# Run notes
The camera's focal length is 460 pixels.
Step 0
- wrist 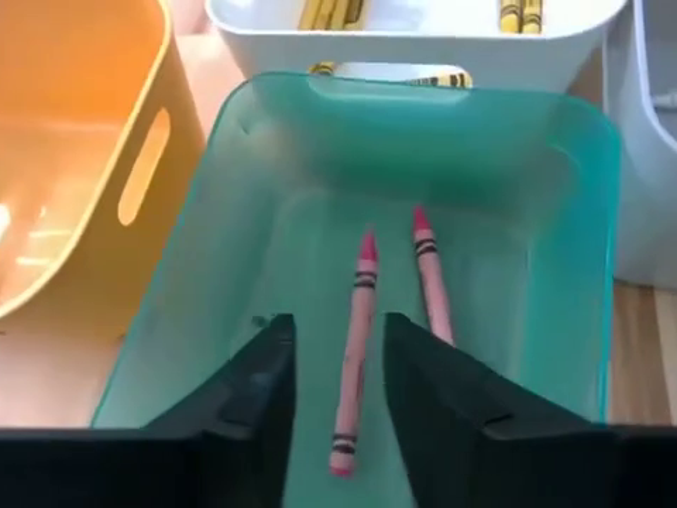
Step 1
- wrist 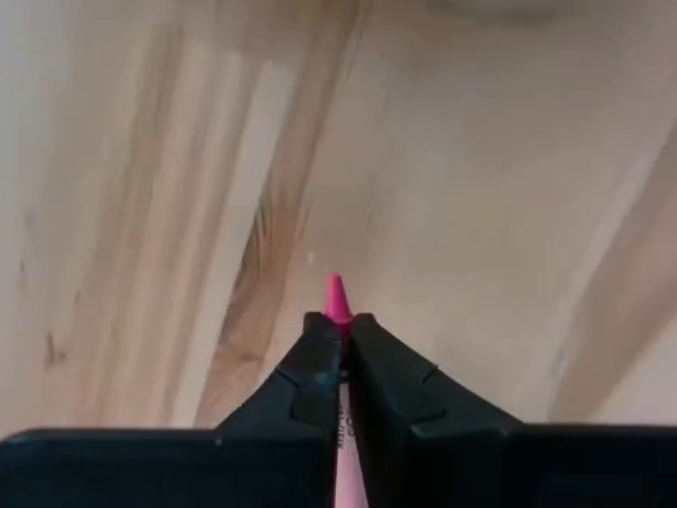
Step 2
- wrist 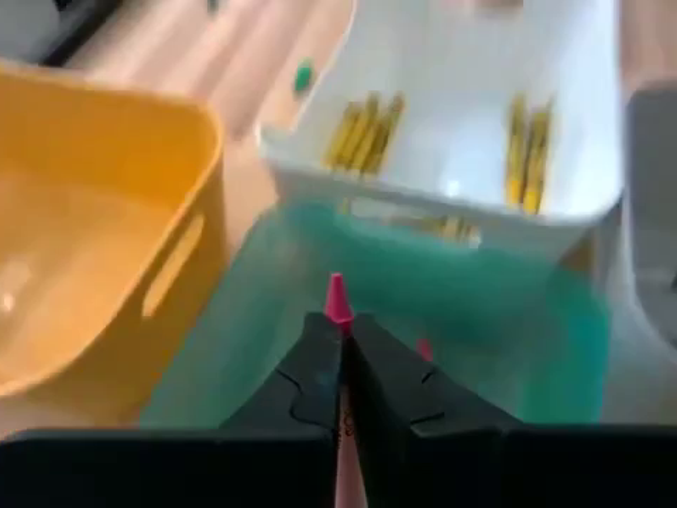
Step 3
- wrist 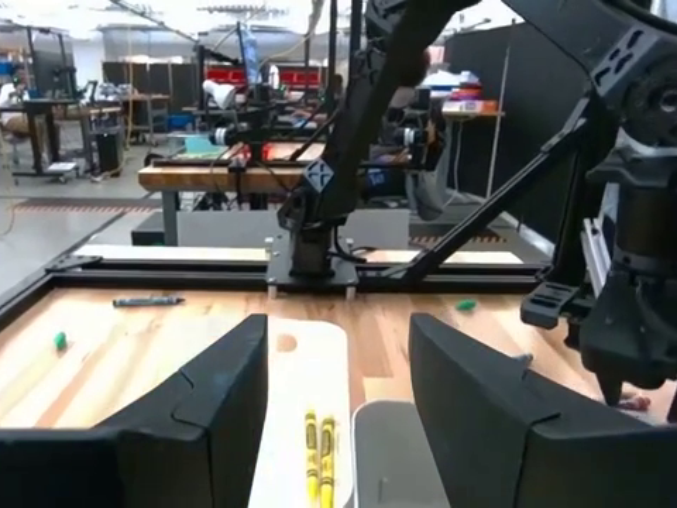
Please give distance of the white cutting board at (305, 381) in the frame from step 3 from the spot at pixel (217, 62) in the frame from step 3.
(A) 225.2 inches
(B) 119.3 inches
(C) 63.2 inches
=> B
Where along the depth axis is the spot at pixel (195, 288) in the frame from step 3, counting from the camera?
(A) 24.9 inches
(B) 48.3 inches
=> A
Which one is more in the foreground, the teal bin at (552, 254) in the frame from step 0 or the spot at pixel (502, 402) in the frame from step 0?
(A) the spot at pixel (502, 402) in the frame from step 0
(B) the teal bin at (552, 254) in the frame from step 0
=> A
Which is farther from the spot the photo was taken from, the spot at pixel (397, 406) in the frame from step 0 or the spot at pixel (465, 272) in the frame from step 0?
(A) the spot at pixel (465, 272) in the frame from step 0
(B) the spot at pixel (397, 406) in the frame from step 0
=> A
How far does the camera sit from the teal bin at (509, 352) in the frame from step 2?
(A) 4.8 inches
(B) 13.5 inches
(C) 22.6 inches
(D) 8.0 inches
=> D
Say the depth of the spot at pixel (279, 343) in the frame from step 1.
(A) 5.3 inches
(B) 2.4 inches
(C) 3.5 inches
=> A
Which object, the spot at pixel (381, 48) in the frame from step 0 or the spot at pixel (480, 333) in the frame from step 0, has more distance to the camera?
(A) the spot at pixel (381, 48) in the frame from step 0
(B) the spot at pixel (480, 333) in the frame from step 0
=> B
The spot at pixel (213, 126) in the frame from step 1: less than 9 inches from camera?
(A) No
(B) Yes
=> B
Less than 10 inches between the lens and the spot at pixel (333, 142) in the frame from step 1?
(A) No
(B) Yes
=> B
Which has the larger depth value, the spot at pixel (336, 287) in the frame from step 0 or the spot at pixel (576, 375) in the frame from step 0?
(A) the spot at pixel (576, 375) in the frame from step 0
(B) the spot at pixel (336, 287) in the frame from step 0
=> B
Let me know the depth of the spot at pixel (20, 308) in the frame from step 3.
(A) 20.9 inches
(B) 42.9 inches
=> A
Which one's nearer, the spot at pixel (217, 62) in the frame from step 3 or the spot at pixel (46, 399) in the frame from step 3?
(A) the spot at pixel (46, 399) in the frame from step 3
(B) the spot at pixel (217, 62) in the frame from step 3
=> A
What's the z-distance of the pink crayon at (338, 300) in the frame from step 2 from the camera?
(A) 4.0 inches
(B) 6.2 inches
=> A
